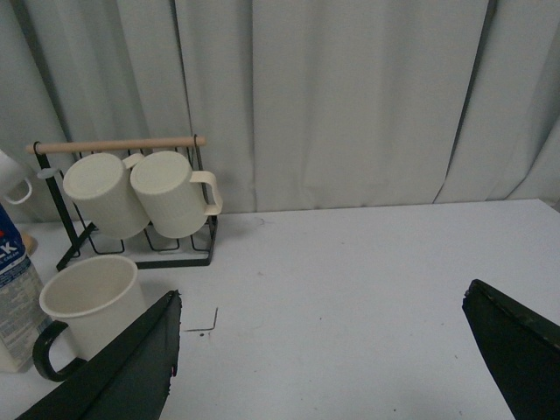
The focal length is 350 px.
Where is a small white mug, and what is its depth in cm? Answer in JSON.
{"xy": [96, 183], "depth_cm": 41.5}
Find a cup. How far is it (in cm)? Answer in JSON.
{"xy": [94, 297], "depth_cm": 41.0}
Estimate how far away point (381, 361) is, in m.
0.370
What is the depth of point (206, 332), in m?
0.411
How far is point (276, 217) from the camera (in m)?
0.625
